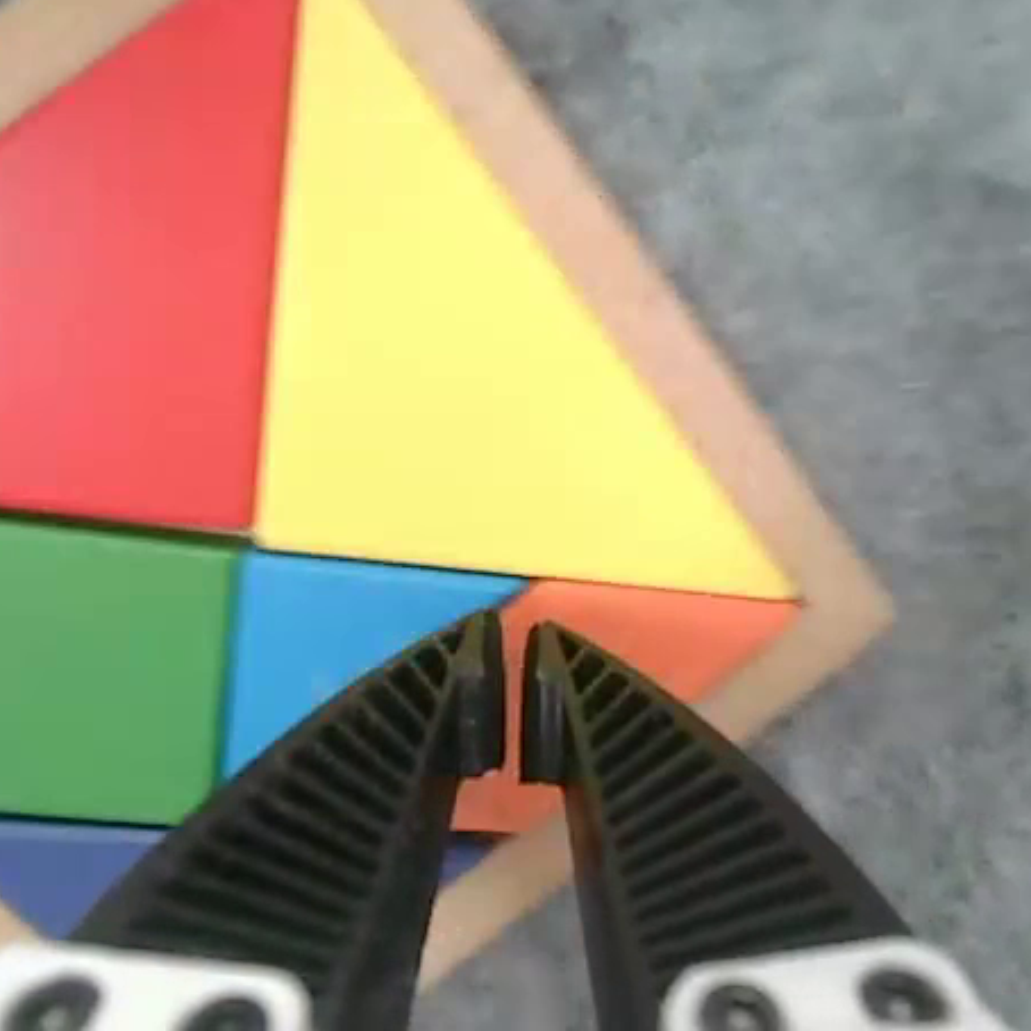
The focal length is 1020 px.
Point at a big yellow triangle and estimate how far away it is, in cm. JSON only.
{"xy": [462, 423], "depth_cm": 12.5}
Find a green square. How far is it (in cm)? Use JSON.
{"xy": [62, 655], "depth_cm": 12.0}
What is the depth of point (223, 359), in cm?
11.8
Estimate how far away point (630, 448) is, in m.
0.129
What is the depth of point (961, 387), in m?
0.149
